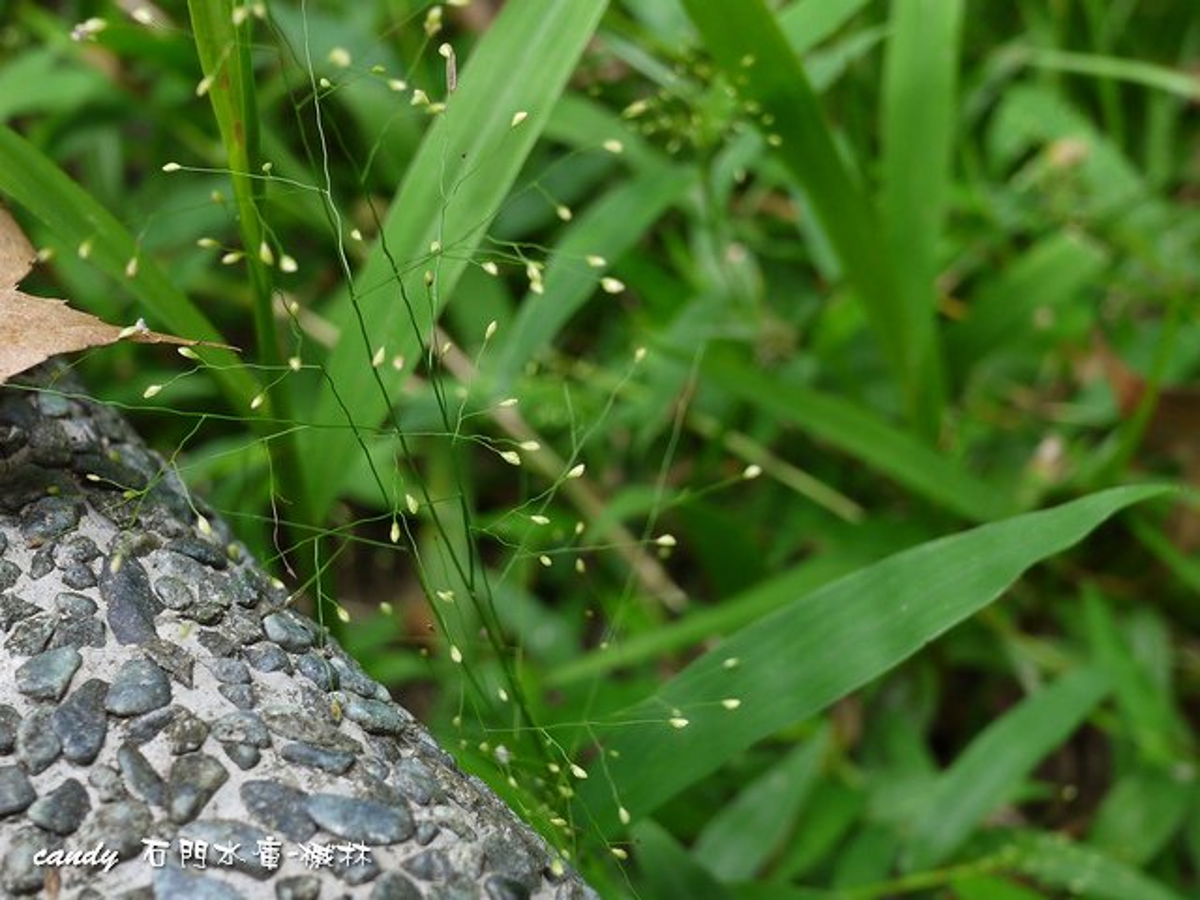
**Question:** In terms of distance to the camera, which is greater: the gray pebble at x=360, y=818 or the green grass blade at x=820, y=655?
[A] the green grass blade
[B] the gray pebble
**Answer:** [A] the green grass blade

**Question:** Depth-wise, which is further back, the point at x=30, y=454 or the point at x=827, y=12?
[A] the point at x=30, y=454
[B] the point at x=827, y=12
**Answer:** [B] the point at x=827, y=12

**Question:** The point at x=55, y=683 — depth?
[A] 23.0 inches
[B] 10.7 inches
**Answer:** [B] 10.7 inches

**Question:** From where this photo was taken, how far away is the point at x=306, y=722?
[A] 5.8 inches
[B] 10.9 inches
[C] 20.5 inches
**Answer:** [B] 10.9 inches

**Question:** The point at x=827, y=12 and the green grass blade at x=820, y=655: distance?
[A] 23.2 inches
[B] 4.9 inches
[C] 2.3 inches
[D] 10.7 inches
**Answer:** [B] 4.9 inches

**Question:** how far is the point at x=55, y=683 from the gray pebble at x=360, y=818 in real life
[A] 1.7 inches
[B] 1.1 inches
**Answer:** [A] 1.7 inches

